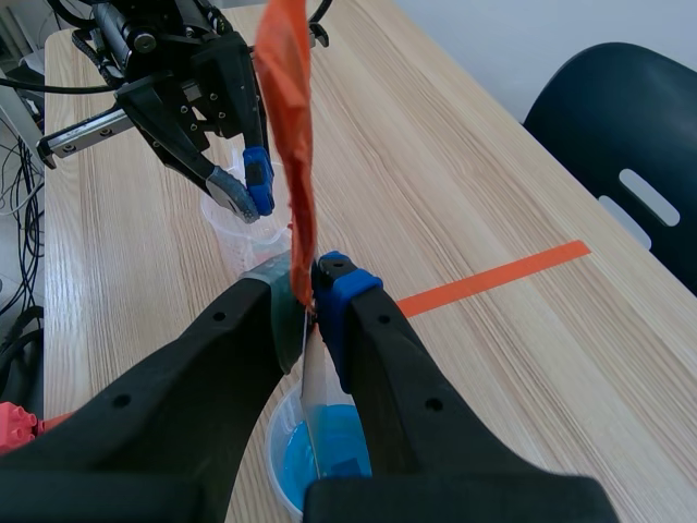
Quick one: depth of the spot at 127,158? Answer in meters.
The camera is 0.522 m from the spot at 127,158.
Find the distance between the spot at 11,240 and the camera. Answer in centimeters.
Estimated at 123.2 cm.
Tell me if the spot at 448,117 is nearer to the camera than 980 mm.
Yes.
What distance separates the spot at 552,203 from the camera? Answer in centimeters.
About 50.4 cm.
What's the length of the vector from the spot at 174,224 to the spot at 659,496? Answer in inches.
About 19.7 in.
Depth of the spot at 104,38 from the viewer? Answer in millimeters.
The spot at 104,38 sits about 243 mm away.
